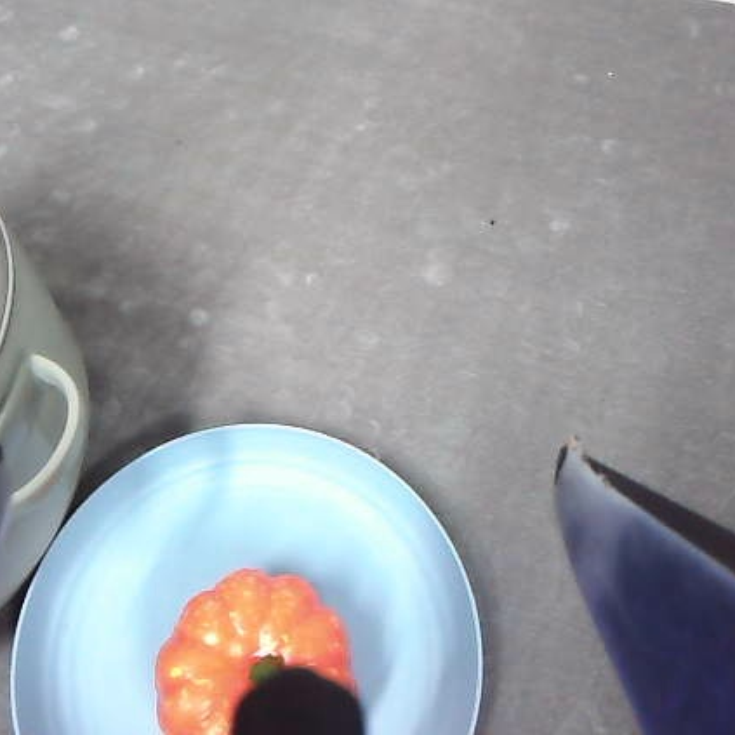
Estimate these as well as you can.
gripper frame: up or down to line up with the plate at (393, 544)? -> down
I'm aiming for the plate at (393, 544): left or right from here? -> right
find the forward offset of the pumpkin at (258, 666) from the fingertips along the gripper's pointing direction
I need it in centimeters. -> 11.2 centimeters
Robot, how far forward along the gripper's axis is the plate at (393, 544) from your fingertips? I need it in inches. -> 7.5 inches
